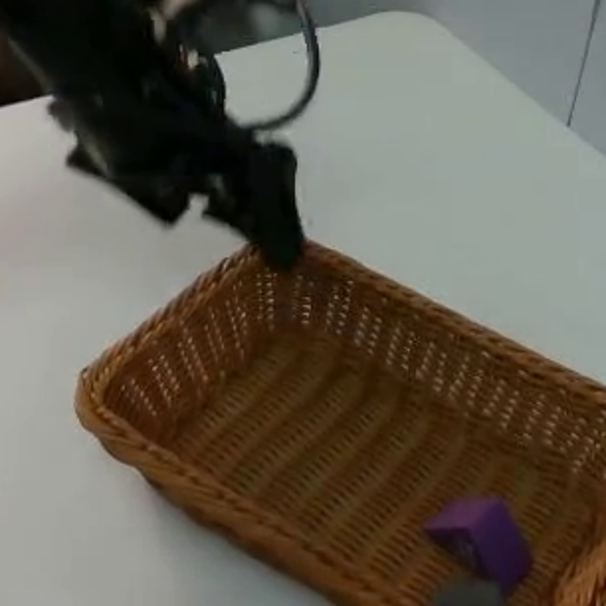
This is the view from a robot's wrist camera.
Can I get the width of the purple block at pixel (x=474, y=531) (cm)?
About 3.7 centimeters across.
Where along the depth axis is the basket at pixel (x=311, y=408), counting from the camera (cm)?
72.4 centimeters, roughly.
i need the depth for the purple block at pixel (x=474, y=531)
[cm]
Close to 63.1 centimeters.
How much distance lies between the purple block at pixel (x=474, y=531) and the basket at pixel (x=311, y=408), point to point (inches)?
Somewhere around 5.7 inches.
